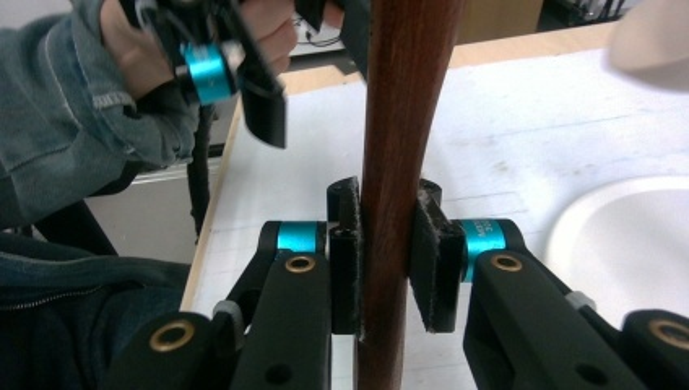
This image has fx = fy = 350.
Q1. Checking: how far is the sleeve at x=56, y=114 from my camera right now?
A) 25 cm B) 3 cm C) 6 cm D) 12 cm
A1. A) 25 cm

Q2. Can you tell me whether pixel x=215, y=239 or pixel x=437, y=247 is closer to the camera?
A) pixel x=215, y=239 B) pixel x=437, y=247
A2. B) pixel x=437, y=247

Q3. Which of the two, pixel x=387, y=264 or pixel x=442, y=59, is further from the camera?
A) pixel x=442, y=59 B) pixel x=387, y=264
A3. B) pixel x=387, y=264

